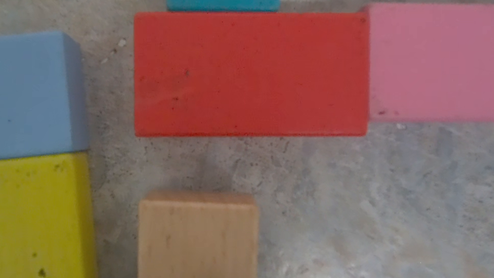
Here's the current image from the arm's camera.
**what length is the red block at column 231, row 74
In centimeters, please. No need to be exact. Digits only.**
6

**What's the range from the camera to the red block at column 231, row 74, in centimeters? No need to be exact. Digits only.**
8

